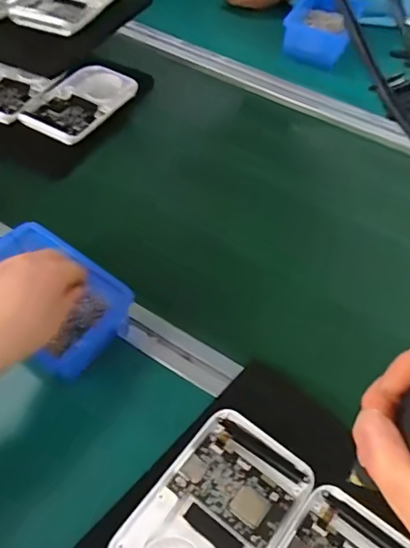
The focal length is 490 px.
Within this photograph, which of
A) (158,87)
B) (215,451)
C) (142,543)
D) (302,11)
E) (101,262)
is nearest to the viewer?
(142,543)

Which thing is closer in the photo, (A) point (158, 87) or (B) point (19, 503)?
(B) point (19, 503)

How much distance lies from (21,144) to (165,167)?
0.186m

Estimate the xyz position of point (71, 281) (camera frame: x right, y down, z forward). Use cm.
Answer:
(-10.7, 0.6, 38.7)

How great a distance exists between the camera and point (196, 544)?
355 mm

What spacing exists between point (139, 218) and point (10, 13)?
305mm

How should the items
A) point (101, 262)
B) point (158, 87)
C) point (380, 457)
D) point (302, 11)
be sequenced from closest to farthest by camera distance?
point (380, 457)
point (101, 262)
point (158, 87)
point (302, 11)

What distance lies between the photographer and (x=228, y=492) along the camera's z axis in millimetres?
375

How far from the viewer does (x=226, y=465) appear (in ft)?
1.269

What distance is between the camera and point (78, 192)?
0.606 m

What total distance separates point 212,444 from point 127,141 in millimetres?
409

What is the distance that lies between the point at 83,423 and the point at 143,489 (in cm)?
9.0

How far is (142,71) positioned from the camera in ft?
2.249

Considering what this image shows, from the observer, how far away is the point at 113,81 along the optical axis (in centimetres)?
70.0

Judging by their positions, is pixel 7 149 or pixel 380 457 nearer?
pixel 380 457

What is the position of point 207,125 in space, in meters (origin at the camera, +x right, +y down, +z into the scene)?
(0.003, -0.188, 0.629)

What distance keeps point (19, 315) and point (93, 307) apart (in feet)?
0.377

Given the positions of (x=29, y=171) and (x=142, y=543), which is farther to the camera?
(x=29, y=171)

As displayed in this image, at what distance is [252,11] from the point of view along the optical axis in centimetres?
88.8

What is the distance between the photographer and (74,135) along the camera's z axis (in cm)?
63.3

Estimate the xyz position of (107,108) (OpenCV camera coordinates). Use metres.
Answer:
(-0.133, -0.223, 0.669)

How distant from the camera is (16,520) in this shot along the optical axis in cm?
38.8

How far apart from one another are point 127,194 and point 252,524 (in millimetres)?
399
